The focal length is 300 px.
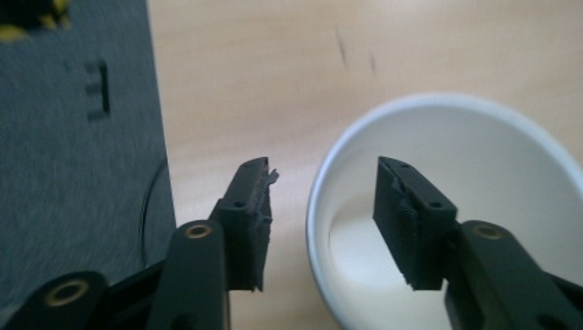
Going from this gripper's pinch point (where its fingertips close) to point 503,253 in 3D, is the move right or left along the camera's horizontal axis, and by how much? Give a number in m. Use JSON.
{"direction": "right", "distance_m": 0.034}

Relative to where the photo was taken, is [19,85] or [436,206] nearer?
[436,206]

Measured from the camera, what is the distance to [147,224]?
88.7 cm

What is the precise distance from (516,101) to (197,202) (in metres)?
0.248

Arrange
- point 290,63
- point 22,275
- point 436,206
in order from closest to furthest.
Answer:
point 436,206 < point 290,63 < point 22,275

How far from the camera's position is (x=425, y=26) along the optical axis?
9.75 inches

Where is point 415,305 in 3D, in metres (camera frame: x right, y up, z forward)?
(0.075, -0.085, 0.178)

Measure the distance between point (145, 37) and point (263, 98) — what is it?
1.033 m

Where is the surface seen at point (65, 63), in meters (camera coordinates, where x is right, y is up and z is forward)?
(-0.791, 0.353, 1.032)

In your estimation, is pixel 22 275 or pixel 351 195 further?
pixel 22 275

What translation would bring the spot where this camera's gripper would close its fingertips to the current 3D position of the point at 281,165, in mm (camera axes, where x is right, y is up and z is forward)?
(-17, 7, 101)

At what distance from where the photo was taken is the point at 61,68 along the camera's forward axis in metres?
1.028

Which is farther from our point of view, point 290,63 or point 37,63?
point 37,63

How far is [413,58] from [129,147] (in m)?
0.939

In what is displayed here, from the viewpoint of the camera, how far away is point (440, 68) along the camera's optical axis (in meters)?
0.235

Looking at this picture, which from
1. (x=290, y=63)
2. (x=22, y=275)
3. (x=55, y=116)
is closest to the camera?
(x=290, y=63)

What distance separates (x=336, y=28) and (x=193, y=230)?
23.0 centimetres

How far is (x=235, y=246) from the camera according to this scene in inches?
2.93

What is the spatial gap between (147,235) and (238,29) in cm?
80.3

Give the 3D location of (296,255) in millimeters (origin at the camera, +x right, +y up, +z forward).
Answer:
(3, -59, 197)

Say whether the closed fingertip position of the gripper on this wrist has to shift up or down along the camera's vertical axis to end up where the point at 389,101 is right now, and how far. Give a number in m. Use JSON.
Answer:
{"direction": "up", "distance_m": 0.056}

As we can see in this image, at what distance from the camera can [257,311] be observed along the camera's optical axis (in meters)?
0.187

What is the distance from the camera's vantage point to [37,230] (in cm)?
89.5

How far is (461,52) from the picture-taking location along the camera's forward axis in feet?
0.784

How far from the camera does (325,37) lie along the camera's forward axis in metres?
0.247

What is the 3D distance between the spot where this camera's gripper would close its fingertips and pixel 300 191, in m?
0.096

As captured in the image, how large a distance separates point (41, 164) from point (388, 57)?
112.9 centimetres
